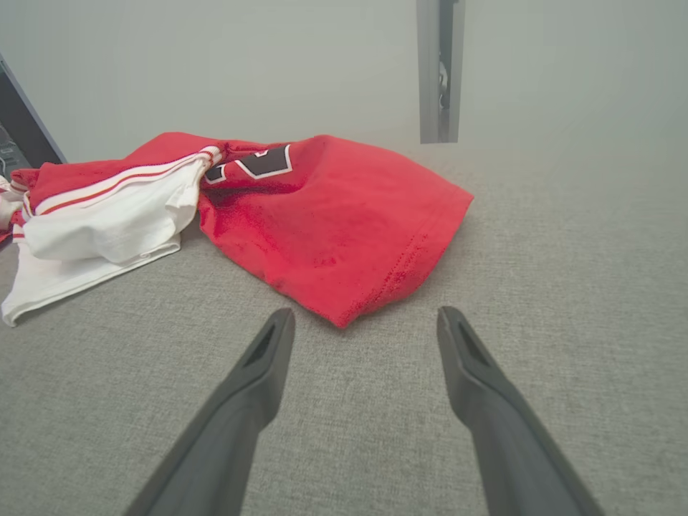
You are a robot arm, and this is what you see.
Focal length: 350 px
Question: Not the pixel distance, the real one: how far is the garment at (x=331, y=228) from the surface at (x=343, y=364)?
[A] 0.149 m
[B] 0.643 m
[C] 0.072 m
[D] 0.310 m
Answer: C

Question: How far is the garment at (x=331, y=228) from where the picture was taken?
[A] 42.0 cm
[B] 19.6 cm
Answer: B

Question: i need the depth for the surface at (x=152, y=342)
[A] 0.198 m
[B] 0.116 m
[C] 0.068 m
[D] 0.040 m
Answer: A

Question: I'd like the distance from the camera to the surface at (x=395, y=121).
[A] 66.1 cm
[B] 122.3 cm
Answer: A

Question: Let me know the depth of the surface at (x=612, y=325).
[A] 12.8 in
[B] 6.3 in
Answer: B

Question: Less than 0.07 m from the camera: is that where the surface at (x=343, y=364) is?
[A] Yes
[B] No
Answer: B

